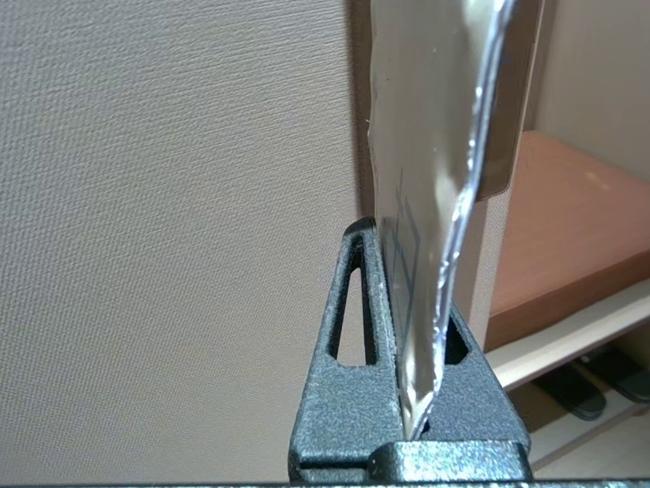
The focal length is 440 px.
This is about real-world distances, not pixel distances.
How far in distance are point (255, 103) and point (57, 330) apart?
112mm

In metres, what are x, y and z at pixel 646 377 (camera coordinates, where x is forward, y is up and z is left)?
(0.931, -0.292, -0.701)

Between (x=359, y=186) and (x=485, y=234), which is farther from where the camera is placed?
(x=485, y=234)

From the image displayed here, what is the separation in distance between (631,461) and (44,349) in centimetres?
112.5

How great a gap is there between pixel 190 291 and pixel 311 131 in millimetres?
82

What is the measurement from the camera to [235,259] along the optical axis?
0.188 meters

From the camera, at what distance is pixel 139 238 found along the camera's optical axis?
165 mm

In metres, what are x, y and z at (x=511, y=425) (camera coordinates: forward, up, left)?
(0.072, -0.030, -0.031)

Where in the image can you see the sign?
(441,202)

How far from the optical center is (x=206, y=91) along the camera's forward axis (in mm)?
149

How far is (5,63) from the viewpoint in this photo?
0.123 meters

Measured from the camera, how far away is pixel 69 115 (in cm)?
13.6

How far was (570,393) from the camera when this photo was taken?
0.934 metres

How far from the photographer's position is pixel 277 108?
0.163 meters

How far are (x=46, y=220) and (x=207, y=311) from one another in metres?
0.072

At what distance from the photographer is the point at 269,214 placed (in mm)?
184

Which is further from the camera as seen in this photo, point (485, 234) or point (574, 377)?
point (574, 377)

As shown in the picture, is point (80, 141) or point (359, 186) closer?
point (80, 141)
